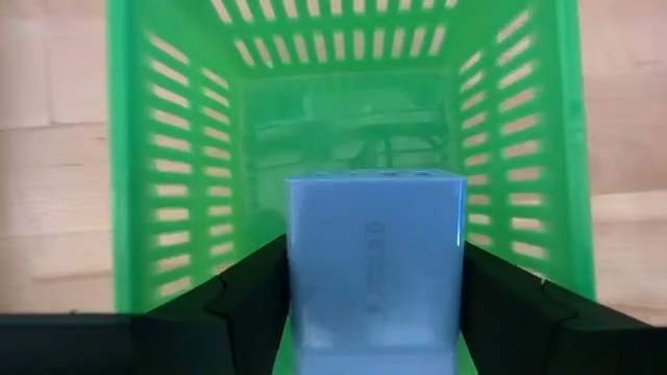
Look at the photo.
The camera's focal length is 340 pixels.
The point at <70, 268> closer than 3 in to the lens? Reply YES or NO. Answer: NO
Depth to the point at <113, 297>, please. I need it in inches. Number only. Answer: 5.5
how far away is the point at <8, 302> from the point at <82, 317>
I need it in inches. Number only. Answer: 6.1
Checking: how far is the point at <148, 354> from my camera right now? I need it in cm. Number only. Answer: 3.8
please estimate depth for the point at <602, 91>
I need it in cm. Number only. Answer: 13.3
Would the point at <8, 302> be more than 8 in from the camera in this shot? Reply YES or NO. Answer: NO
